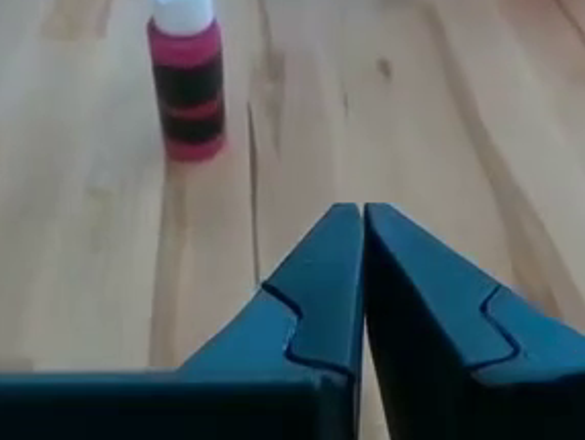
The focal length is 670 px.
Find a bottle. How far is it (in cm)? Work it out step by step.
Position in the image: (185, 39)
Edges: (153, 62), (222, 60)
Span in the image = √((222 − 153)² + (62 − 60)²) = 69 px
Actual span ≈ 3.1 cm
Depth = focal length × actual span ÷ span in the image = 670 × 3.1 ÷ 69 = 30.1 cm
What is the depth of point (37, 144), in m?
0.35
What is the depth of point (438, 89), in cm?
39.8
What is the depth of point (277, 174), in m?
0.34
